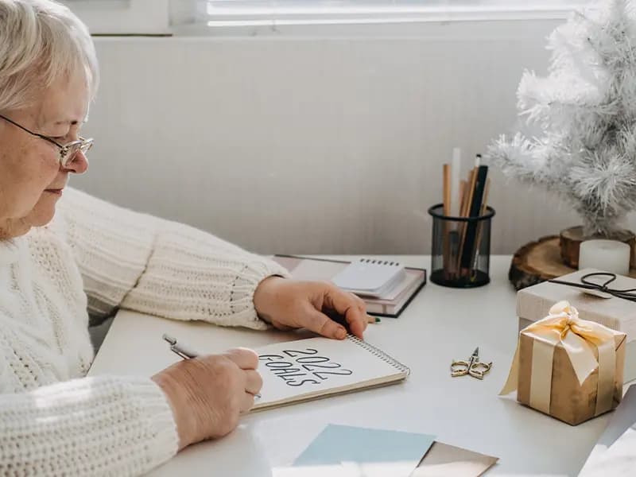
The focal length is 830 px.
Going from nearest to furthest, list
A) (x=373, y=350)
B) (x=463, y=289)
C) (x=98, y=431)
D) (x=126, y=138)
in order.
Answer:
(x=98, y=431)
(x=373, y=350)
(x=463, y=289)
(x=126, y=138)

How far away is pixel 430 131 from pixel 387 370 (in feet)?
2.44

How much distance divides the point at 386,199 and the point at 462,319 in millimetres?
486

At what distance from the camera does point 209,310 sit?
130 cm

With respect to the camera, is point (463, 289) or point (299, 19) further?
point (299, 19)

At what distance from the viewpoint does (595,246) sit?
1.32m

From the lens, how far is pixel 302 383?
40.8 inches

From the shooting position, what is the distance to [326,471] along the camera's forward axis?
850mm

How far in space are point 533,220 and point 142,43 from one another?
87cm

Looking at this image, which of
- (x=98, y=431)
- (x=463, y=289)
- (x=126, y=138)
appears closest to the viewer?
(x=98, y=431)

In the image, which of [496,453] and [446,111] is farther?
[446,111]

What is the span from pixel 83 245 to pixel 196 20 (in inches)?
24.8

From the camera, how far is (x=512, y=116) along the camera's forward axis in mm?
1677

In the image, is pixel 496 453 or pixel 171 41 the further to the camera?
pixel 171 41

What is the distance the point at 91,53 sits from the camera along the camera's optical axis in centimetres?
104

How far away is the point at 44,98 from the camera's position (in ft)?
3.20

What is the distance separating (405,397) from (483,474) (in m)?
0.20

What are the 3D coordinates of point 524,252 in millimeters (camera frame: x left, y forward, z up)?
(-368, 1486, -25)

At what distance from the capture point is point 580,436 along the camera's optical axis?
0.93 meters

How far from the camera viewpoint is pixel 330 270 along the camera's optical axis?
1.47m

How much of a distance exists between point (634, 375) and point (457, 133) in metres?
0.74

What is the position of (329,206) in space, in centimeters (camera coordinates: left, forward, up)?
(-2, 173, 7)

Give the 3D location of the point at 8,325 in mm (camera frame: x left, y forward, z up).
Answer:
(387, 1029, -109)
